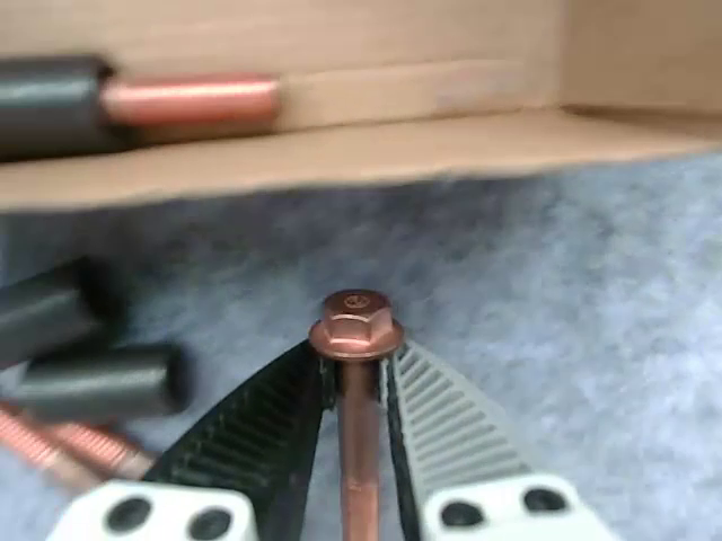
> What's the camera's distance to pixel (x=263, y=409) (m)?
0.100 metres
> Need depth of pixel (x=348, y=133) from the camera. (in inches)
4.0 inches
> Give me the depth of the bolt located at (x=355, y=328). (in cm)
10.9 centimetres
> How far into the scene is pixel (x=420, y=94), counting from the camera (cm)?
11.0 centimetres
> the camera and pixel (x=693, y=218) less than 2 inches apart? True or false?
false
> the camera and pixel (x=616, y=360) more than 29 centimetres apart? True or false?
false
